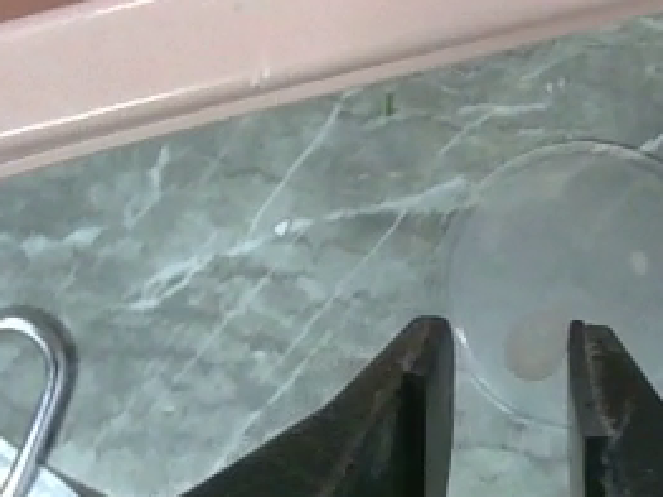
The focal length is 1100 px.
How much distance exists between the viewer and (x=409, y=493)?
0.127 meters

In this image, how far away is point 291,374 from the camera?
0.253 m

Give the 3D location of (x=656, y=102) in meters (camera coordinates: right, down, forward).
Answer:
(0.070, -0.032, 0.229)

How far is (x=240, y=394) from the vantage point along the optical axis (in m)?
0.256

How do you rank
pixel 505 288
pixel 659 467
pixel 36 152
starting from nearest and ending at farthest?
1. pixel 659 467
2. pixel 36 152
3. pixel 505 288

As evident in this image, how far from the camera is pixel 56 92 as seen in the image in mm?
104

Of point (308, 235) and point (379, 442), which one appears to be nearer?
point (379, 442)

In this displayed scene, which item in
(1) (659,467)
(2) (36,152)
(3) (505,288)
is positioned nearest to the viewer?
(1) (659,467)

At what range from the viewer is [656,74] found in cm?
22.9

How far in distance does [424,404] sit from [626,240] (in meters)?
0.112

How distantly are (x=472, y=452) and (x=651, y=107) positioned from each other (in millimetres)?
86

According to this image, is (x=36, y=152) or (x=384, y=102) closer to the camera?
(x=36, y=152)

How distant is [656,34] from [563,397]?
0.082 metres

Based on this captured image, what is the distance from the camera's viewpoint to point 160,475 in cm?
26.2

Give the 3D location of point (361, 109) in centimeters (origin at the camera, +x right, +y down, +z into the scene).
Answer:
(0.7, -3.1, 24.5)

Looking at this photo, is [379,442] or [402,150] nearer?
[379,442]

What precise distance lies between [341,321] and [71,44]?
0.499 feet

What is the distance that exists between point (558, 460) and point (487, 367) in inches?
1.02

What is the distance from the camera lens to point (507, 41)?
0.324 ft

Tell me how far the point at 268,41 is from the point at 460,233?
0.147m

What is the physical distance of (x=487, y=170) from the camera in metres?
0.239

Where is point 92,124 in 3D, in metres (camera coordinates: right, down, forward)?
(-0.021, -0.011, 0.104)

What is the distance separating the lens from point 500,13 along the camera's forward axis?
0.094 metres
